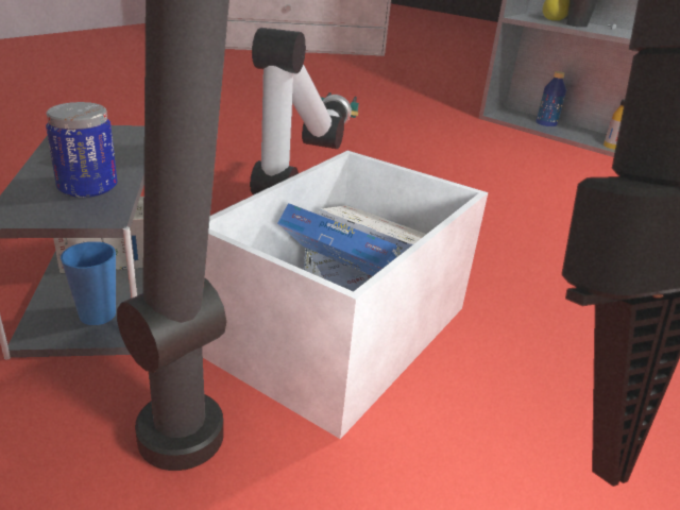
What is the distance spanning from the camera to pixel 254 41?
3.089 feet

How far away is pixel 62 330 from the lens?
89.3 cm

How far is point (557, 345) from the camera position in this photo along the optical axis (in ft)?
3.260

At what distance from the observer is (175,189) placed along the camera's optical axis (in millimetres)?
524

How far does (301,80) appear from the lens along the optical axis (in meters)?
1.014

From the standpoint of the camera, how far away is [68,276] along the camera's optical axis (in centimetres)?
86.4

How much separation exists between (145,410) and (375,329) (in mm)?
307

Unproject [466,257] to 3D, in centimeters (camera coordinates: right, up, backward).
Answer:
(20.1, -0.4, -97.8)

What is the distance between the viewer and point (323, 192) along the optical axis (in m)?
1.027

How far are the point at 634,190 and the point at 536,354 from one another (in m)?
0.741

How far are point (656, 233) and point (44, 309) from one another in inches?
35.52

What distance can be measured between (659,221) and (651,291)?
3.4 cm

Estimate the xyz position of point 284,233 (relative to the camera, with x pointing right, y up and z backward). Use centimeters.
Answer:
(-9.1, 3.5, -96.6)

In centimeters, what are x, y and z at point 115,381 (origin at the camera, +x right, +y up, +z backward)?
(-31.8, -17.9, -83.1)

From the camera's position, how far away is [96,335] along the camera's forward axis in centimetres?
89.2

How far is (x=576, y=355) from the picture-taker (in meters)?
0.976

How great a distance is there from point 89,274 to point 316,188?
0.382m
